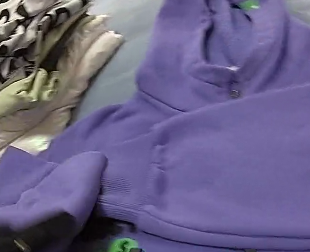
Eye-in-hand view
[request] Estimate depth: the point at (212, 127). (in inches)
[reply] 10.7
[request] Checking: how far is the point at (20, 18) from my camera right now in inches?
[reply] 14.1
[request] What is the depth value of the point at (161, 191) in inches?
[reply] 9.7
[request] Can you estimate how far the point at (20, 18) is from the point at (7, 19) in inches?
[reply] 5.3
